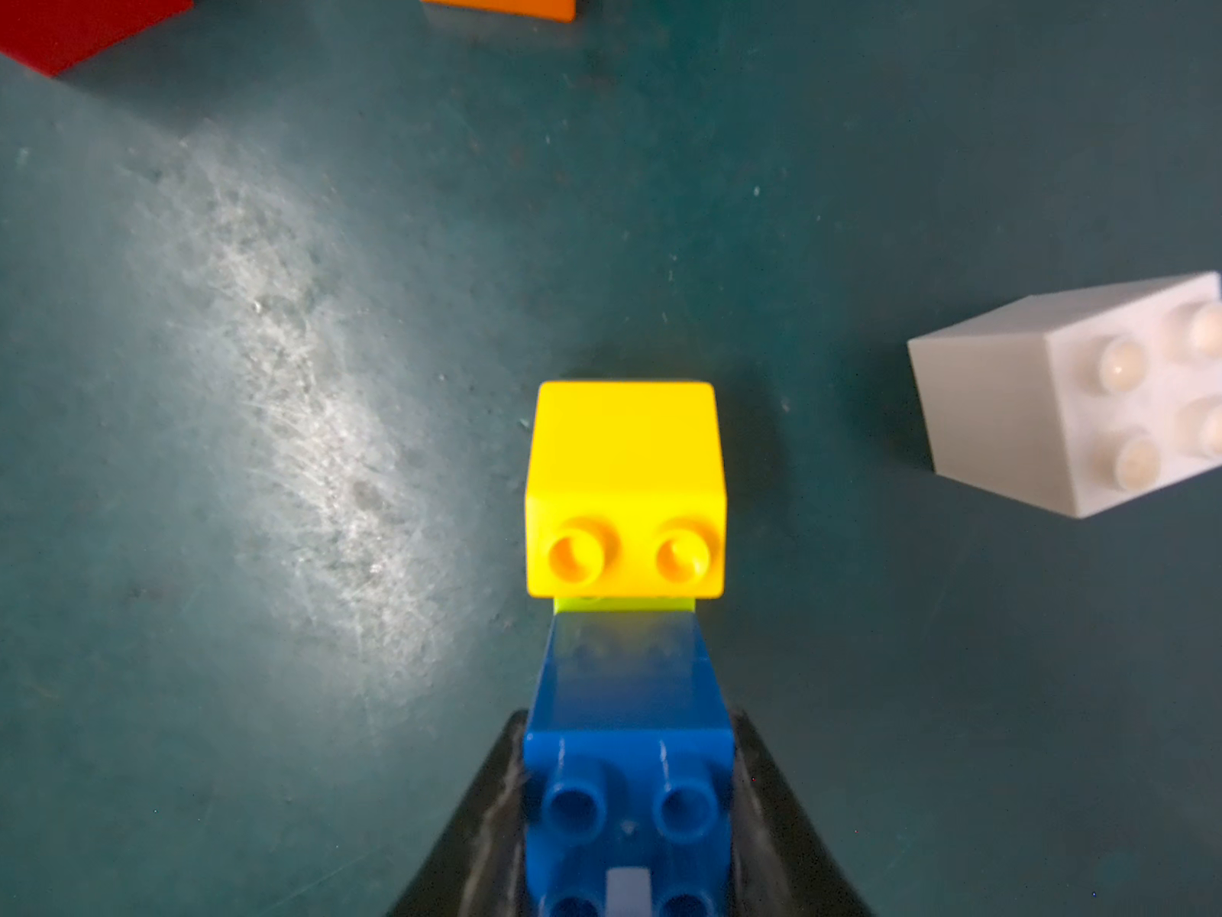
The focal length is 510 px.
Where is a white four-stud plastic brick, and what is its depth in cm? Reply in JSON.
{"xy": [1074, 397], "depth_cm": 8.9}
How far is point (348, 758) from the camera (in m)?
0.127
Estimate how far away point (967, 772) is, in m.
0.142
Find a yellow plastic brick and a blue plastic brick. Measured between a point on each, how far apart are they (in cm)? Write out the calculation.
Yellow plastic brick: pixel (625, 477), depth ~ 9.3 cm
Blue plastic brick: pixel (625, 763), depth ~ 7.7 cm
Offset across the image ~ 3.9 cm
Depth offset = 9.3 - 7.7 = 1.6 cm
Distance = sqrt(offset across the image**2 + depth offset**2) = sqrt(3.9**2 + 1.6**2) = 4.2 cm
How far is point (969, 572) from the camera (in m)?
0.135
